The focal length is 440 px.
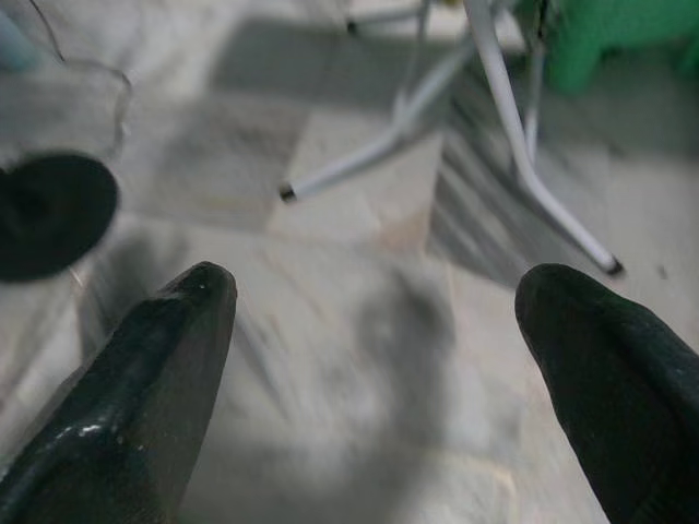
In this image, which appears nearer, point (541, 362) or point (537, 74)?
point (541, 362)

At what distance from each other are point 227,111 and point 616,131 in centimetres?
79.0

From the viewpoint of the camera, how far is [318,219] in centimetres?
83.0

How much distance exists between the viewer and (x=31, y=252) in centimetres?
82.4

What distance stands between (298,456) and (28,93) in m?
0.994

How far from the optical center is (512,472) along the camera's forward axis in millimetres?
638

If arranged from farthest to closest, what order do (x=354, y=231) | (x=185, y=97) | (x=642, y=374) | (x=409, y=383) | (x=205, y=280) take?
1. (x=185, y=97)
2. (x=354, y=231)
3. (x=409, y=383)
4. (x=205, y=280)
5. (x=642, y=374)

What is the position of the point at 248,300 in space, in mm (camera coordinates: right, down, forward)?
(-174, 79, 773)

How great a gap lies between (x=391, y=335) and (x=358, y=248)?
0.556 ft

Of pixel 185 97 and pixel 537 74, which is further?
pixel 185 97

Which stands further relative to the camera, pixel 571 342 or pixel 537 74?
pixel 537 74

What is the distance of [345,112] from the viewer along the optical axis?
0.927m

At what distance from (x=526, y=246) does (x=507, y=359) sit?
209 mm

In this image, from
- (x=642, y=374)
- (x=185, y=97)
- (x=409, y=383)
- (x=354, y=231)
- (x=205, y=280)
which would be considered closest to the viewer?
(x=642, y=374)

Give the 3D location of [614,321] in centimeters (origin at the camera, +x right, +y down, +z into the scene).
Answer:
(4.2, 1.0, 7.0)

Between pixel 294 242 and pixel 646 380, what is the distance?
0.767m

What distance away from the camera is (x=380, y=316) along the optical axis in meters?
0.747

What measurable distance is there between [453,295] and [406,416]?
0.701ft

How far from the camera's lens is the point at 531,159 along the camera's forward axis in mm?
687

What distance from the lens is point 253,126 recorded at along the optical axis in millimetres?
928

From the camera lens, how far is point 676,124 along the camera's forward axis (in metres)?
0.871

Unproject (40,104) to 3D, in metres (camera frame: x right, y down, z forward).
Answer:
(-0.686, -0.336, 0.995)

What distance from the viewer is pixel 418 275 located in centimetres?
77.4
